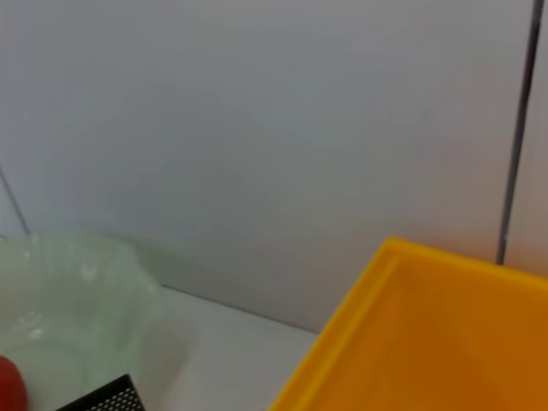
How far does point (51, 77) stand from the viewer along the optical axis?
15.70 inches

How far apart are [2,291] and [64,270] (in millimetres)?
51

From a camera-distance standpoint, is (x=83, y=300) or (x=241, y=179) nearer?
(x=241, y=179)

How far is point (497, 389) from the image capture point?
1.066ft

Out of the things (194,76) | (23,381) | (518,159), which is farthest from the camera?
(23,381)

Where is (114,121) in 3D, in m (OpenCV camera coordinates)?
(-0.106, -0.056, 0.396)

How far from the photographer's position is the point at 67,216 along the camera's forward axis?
486mm

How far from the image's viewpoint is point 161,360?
16.35 inches

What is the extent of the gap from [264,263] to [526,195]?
18.2cm

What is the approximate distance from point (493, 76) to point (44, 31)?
0.890 feet

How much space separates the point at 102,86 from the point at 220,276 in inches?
6.14

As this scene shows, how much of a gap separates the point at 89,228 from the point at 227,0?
0.248 meters

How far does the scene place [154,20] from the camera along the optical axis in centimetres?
33.4

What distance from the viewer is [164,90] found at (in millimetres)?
360

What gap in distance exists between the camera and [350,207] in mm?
346

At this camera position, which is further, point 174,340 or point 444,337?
point 174,340

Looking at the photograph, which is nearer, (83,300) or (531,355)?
(531,355)

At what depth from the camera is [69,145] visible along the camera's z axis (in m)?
0.432

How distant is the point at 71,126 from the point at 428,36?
0.259m

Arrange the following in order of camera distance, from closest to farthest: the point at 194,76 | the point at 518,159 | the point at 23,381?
the point at 518,159 < the point at 194,76 < the point at 23,381

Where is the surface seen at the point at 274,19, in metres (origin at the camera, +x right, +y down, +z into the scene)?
(0.001, -0.094, 0.301)

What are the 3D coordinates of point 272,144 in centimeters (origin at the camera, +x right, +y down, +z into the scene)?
(-0.1, -3.6, 34.7)

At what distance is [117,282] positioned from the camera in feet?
1.432
